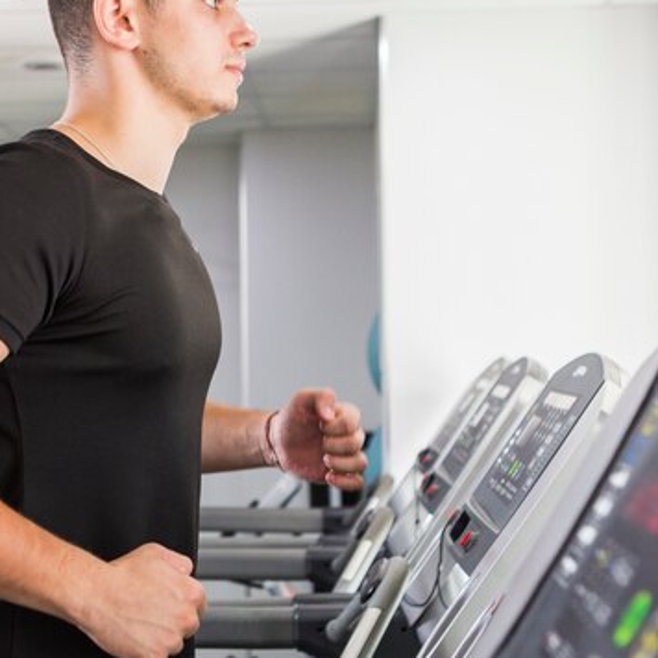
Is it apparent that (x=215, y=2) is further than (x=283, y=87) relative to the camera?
No

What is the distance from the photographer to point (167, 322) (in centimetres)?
137

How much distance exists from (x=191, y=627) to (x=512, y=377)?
5.82ft

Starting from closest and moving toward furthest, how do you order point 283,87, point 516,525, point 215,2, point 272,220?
point 516,525
point 215,2
point 283,87
point 272,220

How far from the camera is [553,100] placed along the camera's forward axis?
471 cm

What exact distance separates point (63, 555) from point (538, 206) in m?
3.72

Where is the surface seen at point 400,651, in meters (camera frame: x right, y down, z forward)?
(0.11, 0.52, 2.20)

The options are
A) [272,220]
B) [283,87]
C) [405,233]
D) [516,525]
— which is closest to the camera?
[516,525]

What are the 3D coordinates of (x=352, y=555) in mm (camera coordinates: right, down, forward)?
(58, 571, 3473)

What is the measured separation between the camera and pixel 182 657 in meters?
1.44

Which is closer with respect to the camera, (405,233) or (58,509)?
(58,509)

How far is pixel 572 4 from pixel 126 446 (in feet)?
12.1

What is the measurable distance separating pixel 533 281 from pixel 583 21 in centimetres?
89

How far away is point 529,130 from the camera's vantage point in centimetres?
471

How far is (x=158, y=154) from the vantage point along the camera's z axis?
151cm

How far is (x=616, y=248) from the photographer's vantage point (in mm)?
4671

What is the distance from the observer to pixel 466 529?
1736 mm

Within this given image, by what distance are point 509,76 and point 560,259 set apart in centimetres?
64

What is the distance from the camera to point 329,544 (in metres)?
4.32

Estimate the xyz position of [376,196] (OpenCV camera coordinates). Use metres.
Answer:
(0.24, -0.67, 7.03)

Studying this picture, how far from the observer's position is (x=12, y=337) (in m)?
1.22

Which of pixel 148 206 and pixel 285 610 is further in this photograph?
pixel 285 610

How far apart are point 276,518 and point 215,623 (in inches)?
80.0
